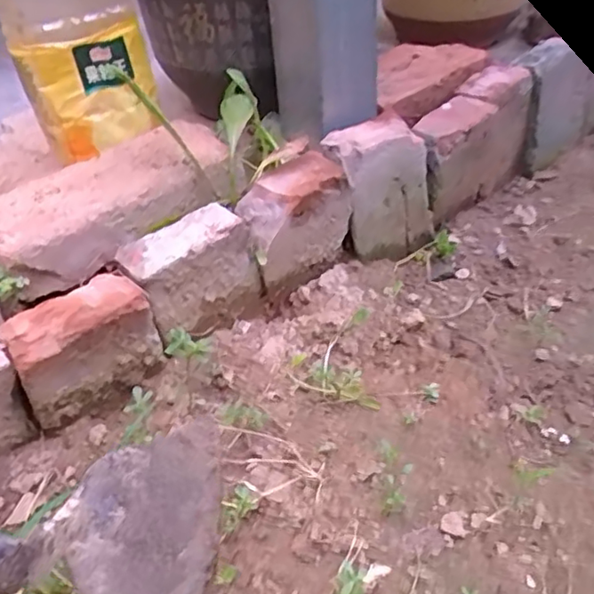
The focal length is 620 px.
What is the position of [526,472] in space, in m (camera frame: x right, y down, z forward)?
(0.175, 0.134, 0.472)

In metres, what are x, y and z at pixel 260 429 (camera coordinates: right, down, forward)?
(-0.029, 0.106, 0.495)

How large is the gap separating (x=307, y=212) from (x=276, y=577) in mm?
313

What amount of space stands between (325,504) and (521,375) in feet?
0.715

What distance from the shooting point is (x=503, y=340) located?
0.574m

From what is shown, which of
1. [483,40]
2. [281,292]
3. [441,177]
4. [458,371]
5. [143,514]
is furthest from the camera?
[483,40]

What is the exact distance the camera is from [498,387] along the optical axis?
53.7cm

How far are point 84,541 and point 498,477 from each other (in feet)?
1.085

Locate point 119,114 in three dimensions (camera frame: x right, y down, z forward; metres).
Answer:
(-0.183, -0.188, 0.638)

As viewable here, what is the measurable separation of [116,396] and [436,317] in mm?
310

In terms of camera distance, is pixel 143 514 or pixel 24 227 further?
pixel 24 227

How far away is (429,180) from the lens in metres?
0.682

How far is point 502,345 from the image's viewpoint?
0.571 m

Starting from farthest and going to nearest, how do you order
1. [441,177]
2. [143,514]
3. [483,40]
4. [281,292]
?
[483,40]
[441,177]
[281,292]
[143,514]

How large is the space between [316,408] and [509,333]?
20.1 cm

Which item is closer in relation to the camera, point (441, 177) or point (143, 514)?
point (143, 514)

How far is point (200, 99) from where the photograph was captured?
80.0 cm

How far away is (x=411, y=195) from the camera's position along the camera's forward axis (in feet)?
2.189

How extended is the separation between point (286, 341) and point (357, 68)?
31.0cm

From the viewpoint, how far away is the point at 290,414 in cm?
51.6

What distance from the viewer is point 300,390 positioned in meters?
0.532

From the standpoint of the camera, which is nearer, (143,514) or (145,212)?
(143,514)

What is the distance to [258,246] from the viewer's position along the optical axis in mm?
571
